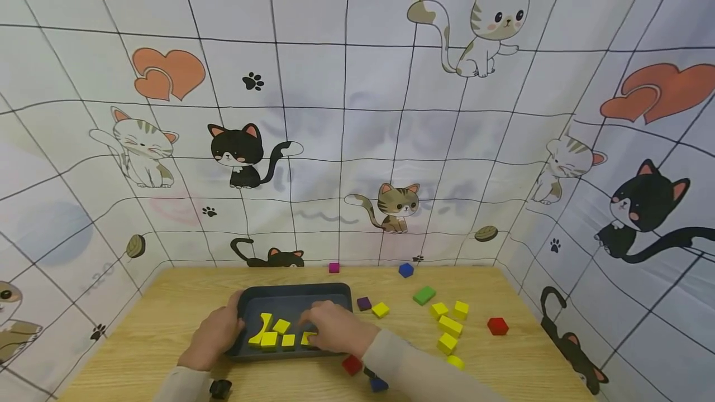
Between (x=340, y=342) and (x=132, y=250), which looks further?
(x=132, y=250)

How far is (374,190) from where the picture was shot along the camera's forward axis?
637 mm

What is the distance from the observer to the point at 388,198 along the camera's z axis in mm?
650

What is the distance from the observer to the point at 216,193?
0.617 metres

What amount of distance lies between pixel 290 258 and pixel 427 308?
394 mm

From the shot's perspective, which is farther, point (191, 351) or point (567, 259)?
point (567, 259)

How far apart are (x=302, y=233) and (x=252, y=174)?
218 millimetres

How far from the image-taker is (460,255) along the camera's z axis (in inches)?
31.24

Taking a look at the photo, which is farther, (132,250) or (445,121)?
(132,250)

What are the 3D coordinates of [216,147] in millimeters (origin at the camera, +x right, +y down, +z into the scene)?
(-282, -125, 548)

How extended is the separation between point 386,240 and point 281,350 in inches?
14.92

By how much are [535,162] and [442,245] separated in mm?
328

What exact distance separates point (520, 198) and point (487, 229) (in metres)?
0.132

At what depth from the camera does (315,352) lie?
552 millimetres

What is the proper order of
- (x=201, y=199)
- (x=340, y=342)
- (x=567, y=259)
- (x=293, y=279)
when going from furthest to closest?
(x=293, y=279)
(x=201, y=199)
(x=567, y=259)
(x=340, y=342)

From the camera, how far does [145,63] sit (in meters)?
0.433

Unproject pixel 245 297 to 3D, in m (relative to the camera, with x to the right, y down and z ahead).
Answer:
(-0.273, 0.269, 0.674)

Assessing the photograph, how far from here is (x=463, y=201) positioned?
0.675 meters

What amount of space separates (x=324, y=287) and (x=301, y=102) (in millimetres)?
516

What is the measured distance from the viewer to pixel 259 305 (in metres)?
0.643

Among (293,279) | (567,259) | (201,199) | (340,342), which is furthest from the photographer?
(293,279)

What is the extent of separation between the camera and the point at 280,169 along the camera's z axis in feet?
1.953

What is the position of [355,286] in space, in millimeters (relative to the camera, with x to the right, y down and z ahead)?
(7, 253, 715)
